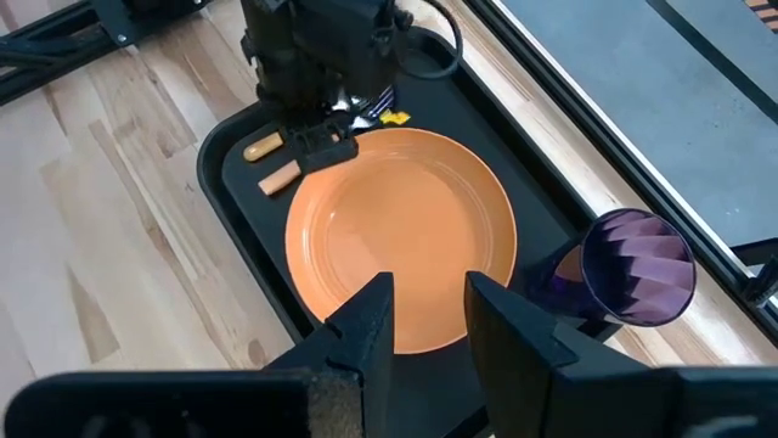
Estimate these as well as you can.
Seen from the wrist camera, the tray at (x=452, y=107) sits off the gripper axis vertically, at 1.2cm up.
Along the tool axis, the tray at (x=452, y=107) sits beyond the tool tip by 43.3cm.
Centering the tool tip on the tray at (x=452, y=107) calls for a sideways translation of 6.0cm to the right.
